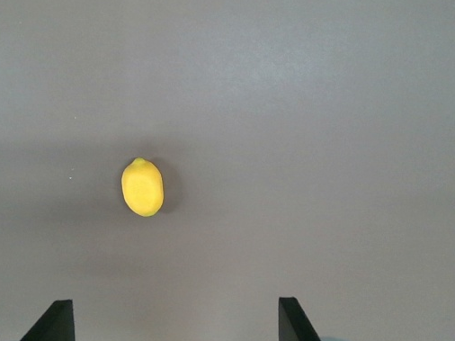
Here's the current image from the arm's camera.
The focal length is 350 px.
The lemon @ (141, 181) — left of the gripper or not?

yep

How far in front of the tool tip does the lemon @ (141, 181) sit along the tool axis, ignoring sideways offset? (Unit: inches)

The lemon @ (141, 181): 14.0 inches.

